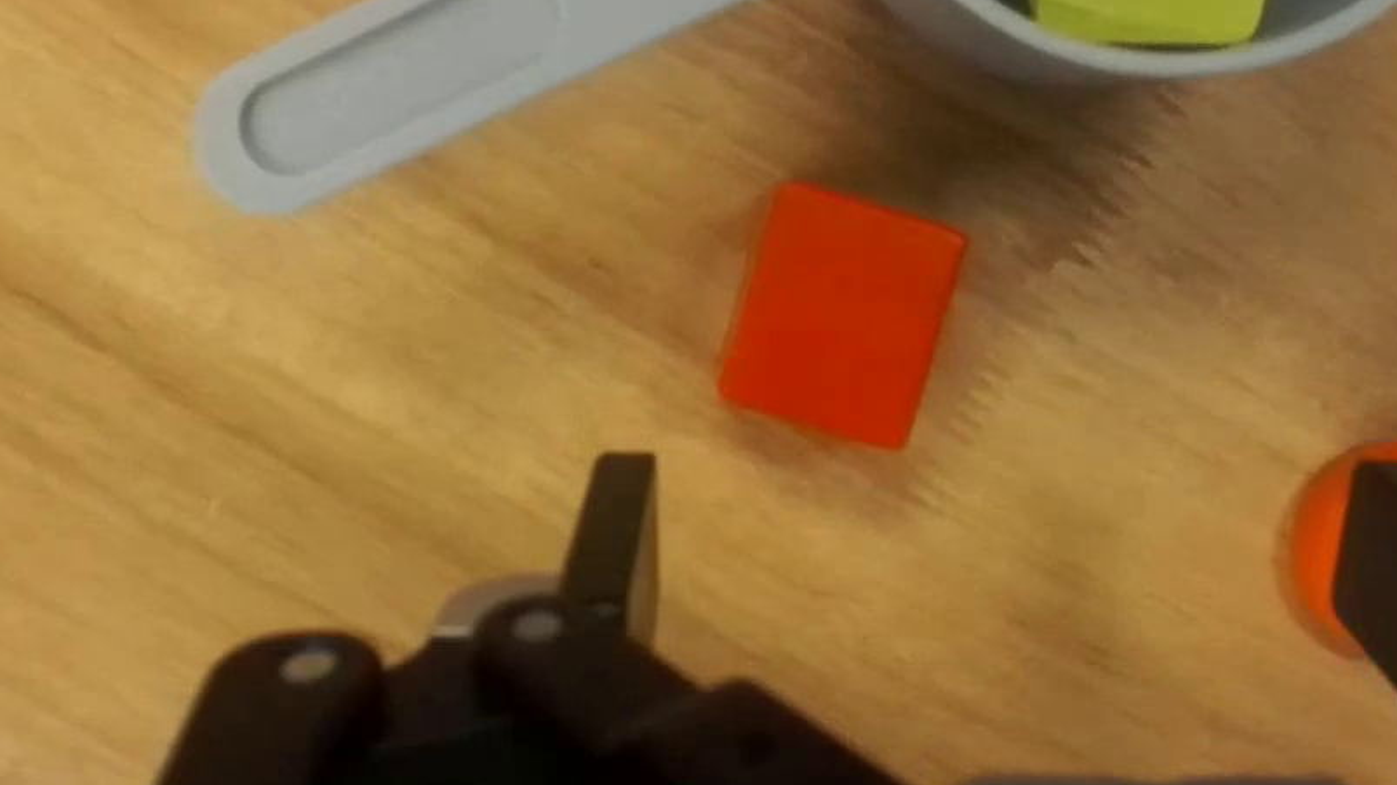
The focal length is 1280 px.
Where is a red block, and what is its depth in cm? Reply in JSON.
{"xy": [856, 263], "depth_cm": 17.7}
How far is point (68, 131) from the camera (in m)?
0.204
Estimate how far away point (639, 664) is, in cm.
10.9
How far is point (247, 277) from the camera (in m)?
0.207
